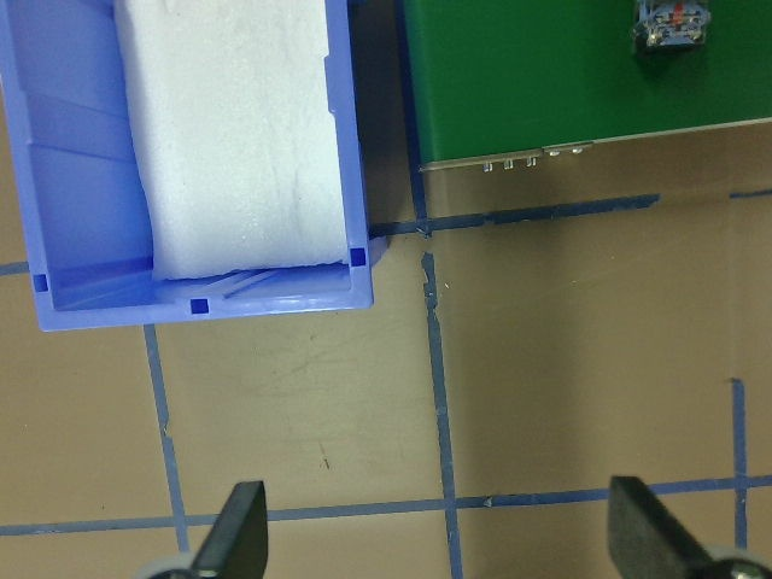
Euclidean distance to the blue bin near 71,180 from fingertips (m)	0.32
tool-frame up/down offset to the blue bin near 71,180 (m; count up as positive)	0.11
